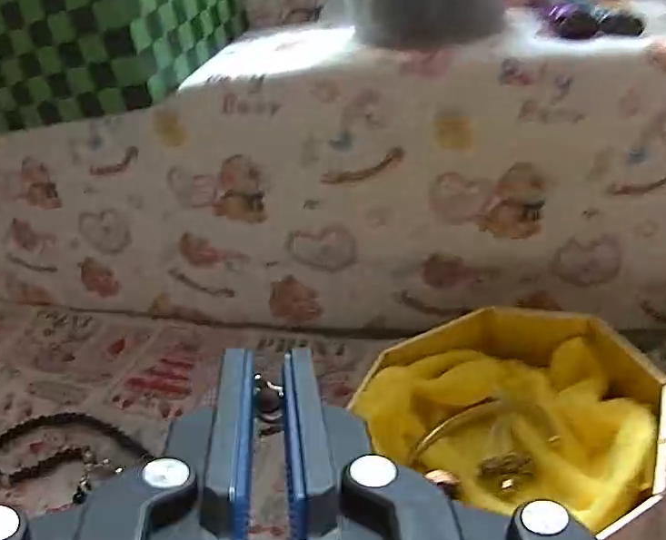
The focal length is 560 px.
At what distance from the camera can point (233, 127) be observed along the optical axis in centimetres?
24.8

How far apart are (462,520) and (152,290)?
285mm

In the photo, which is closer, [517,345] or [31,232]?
[517,345]

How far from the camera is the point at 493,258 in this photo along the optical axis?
260 mm

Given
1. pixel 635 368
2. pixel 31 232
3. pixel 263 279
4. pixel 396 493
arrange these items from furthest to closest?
pixel 31 232
pixel 263 279
pixel 635 368
pixel 396 493

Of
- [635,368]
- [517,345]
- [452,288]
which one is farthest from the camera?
[452,288]

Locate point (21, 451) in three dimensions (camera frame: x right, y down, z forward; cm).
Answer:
(-16.0, 10.0, 25.0)

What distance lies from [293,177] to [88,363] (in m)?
0.169

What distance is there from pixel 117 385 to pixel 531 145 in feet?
0.787

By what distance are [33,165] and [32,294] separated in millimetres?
120

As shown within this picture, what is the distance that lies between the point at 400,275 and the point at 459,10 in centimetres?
13.1

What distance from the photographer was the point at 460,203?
24.8cm

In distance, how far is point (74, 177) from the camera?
28.6 centimetres

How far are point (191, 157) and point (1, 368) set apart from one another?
0.189 m

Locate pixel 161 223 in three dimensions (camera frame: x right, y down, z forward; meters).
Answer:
(-0.094, -0.025, 0.293)

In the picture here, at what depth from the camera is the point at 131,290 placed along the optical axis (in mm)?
334

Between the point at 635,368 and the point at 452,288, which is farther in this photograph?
the point at 452,288

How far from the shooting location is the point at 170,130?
25.3cm

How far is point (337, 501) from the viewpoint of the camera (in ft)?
0.264

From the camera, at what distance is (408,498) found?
0.077 metres

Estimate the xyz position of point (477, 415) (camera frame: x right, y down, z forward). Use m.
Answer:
(0.060, 0.060, 0.220)

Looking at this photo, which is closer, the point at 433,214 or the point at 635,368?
the point at 635,368

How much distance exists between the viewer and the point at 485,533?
0.075 meters
